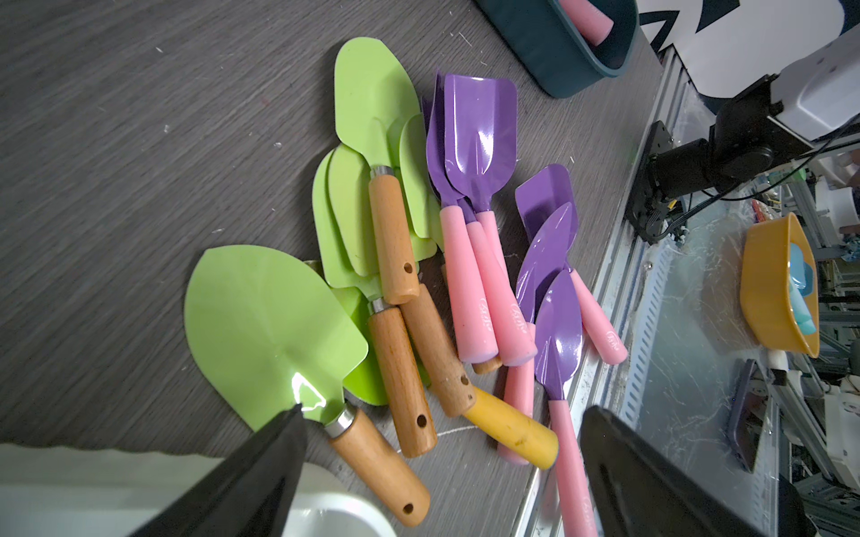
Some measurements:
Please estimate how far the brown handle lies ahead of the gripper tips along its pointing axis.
0.039 m forward.
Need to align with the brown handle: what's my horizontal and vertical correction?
Move 0.033 m left and 0.081 m down to align with the brown handle.
